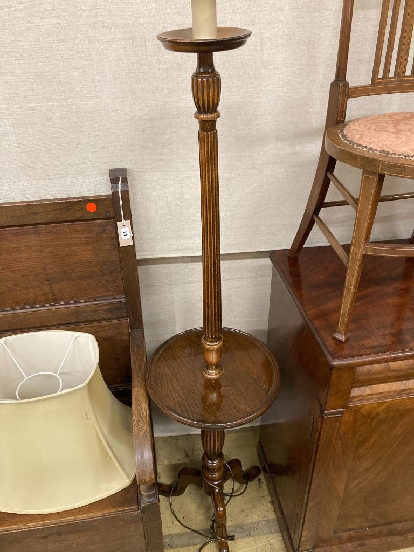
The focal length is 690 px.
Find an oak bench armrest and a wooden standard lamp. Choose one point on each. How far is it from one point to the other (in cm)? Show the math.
Oak bench armrest: pixel (142, 412), depth ≈ 180.6 cm
Wooden standard lamp: pixel (212, 351), depth ≈ 181.2 cm
Difference in the image plane ≈ 24.3 cm
Depth difference = 181.2 − 180.6 = 0.6 cm
Straight-line distance = √(difference in the image plane² + depth difference²) = √(24.3² + 0.6²) = 24.3 cm
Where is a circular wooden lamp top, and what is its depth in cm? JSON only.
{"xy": [214, 394], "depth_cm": 183.3}
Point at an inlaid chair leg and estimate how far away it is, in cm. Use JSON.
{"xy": [358, 246], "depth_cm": 163.9}
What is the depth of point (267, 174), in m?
1.992
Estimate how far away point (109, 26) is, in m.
1.733
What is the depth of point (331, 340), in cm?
173.7
